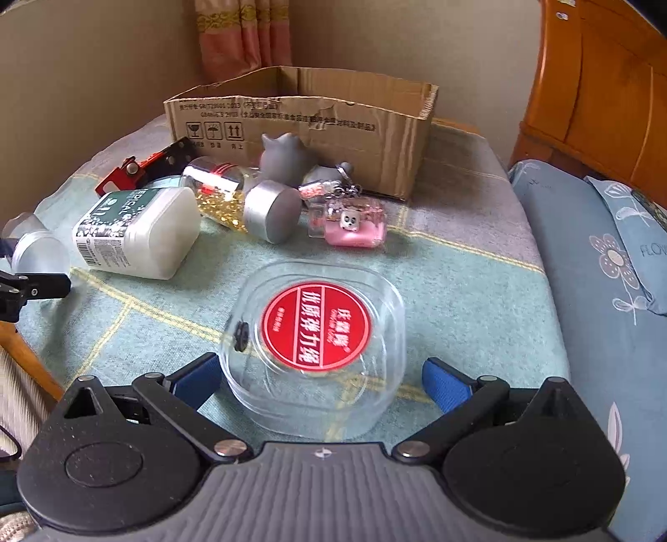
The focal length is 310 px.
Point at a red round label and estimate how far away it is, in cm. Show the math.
Pixel: (316, 326)
Endpoints: (261, 326), (371, 326)
Size in pixels = 371 - 261 = 110 px
Physical size ≈ 4.4 cm
Distance from the camera = focal length × physical size / size in pixels = 310 × 4.4 / 110 = 12.4 cm
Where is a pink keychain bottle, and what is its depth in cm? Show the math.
Pixel: (346, 221)
Endpoints: (308, 222), (385, 222)
Size in pixels = 385 - 308 = 77 px
Physical size ≈ 5.1 cm
Distance from the camera = focal length × physical size / size in pixels = 310 × 5.1 / 77 = 20.5 cm
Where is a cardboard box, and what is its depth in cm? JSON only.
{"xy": [371, 121], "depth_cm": 20.9}
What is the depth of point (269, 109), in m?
0.227
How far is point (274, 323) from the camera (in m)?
0.123
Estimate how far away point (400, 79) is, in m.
0.367
